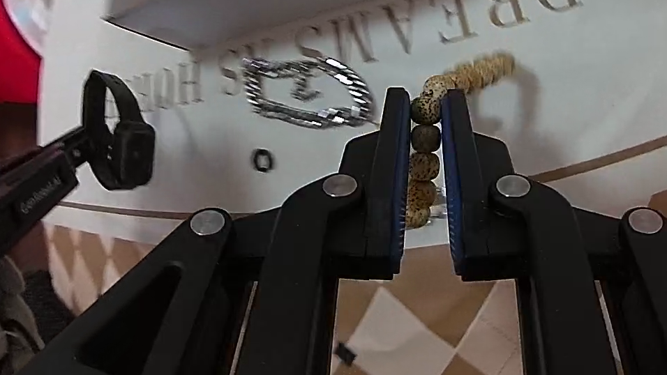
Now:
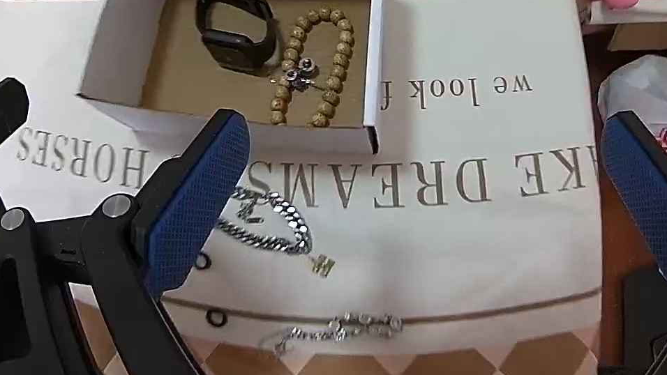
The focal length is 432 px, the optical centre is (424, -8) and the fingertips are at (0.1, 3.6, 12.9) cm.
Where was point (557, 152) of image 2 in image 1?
out of view
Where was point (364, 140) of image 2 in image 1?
out of view
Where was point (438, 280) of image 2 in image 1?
[536, 120]
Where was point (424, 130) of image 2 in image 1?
out of view
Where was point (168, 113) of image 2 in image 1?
out of view
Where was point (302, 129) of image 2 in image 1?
out of view
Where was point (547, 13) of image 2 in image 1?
out of view
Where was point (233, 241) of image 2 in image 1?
[292, 127]
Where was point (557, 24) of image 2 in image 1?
out of view
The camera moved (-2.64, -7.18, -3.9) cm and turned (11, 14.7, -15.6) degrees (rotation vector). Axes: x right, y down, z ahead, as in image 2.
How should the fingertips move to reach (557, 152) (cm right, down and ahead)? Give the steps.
Match in image 1: out of view, so can't triangulate
Depth ~ 26.0 cm
Right of the camera ~ 8.8 cm
Down from the camera ~ 10.6 cm
Offset = (right, down, depth) - fingertips = (8.8, 10.6, 26.0) - (0.1, 3.6, 12.9) = (8.7, 7.0, 13.1) cm
Would the fingertips close on that exact spot? no
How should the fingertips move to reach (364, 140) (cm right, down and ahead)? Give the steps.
Match in image 1: out of view, so can't triangulate
Depth ~ 21.7 cm
Right of the camera ~ -3.1 cm
Down from the camera ~ 7.8 cm
Offset = (right, down, depth) - fingertips = (-3.1, 7.8, 21.7) - (0.1, 3.6, 12.9) = (-3.2, 4.2, 8.8) cm
Would the fingertips close on that exact spot? no
